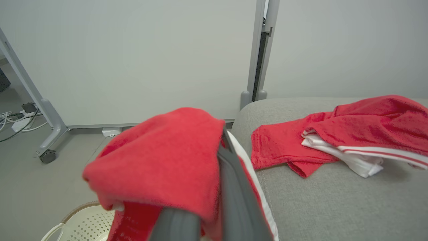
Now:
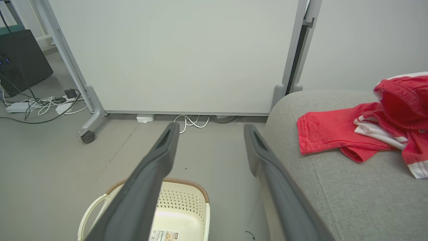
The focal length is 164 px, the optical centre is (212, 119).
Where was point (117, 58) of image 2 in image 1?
[74, 70]
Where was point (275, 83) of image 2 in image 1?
[240, 90]
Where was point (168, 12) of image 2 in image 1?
[124, 22]
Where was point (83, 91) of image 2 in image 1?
[41, 106]
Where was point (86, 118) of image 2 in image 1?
[46, 135]
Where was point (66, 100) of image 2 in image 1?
[24, 115]
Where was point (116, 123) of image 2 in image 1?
[80, 139]
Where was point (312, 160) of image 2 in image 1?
[262, 175]
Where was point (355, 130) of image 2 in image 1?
[302, 143]
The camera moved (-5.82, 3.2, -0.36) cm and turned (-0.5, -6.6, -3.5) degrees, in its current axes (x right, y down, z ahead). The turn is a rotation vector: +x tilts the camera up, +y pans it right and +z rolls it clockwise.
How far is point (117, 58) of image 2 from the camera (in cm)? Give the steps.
In image 1: (74, 70)
Lens distortion: too large to triangulate
Depth ~ 72.1 cm
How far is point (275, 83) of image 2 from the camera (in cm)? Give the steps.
In image 1: (240, 90)
Lens distortion: small
Without the rotation = (240, 90) rotated by (0.5, 6.6, 3.5) degrees = (262, 90)
Disparity in x = 262 - 275 = -13 px
Pixels from centre = 262 - 212 = 50 px
Depth = (focal length * move right - pixels from centre * move ahead) / disparity = (164 * (-5.82) - 50 * (-0.36)) / (-13) = (-954.48 - (-18)) / (-13) = -936.48 / (-13) = 72.0 cm
